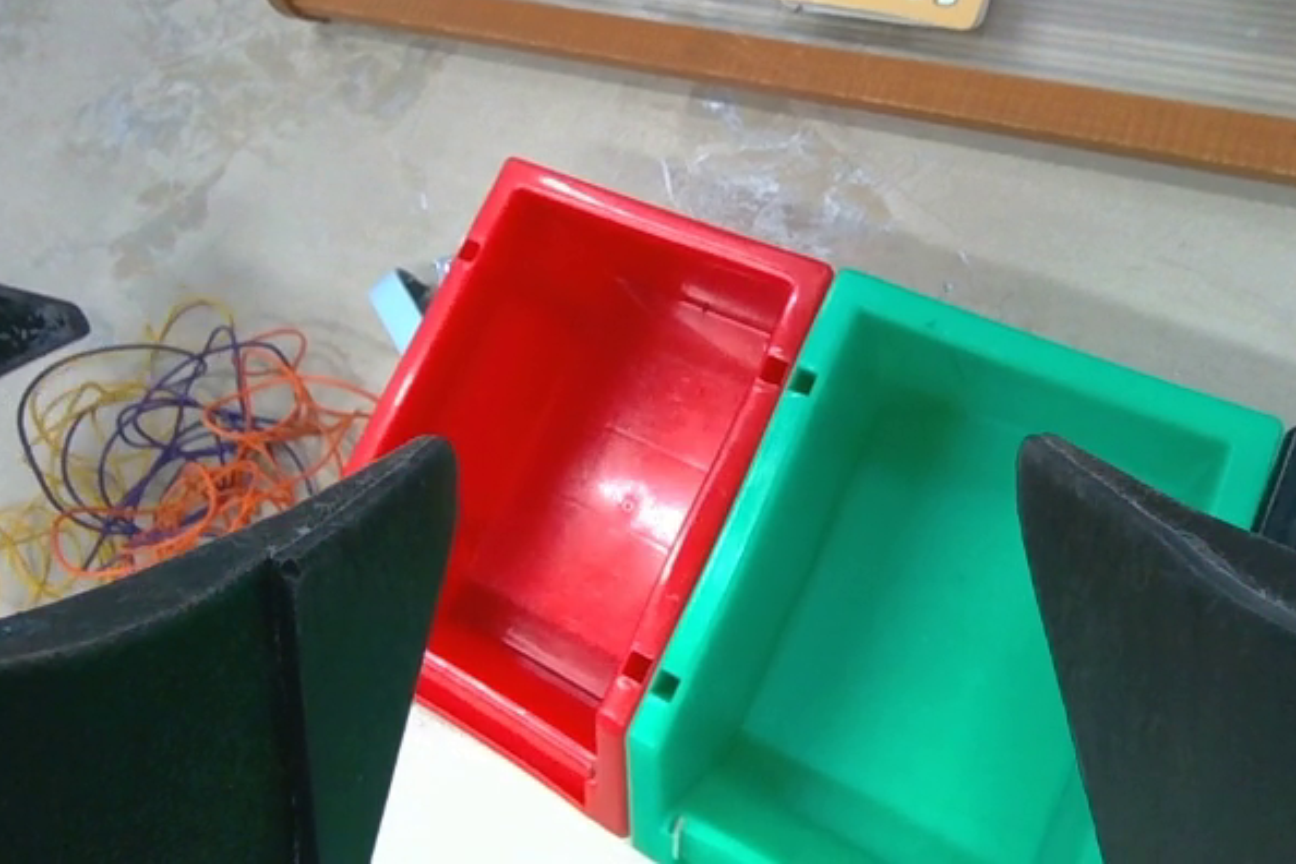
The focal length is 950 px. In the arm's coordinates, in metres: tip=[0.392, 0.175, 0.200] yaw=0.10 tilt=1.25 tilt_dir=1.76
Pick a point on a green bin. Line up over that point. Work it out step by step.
Green bin: at (937, 516)
Where the gripper would land: (892, 580)
Gap right in the image: about 0.016 m
Gap up in the image: about 0.020 m
Image right, in the arm's axes = (cos(yaw), sin(yaw)) = (cos(0.10), sin(0.10)) = (0.995, 0.100)
Image up, in the arm's axes = (-sin(yaw), cos(yaw)) = (-0.100, 0.995)
Move = gap right * image right + gap up * image up = 0.016 * (0.995, 0.100) + 0.020 * (-0.100, 0.995) = (0.014, 0.022) m
Target = tip + move = (0.392, 0.175) + (0.014, 0.022) = (0.406, 0.197) m
Length of the move = sqrt(0.014^2 + 0.022^2) = 0.026 m
Lined up before the move (within 0.02 m)? 0.026 >= 0.02, so no
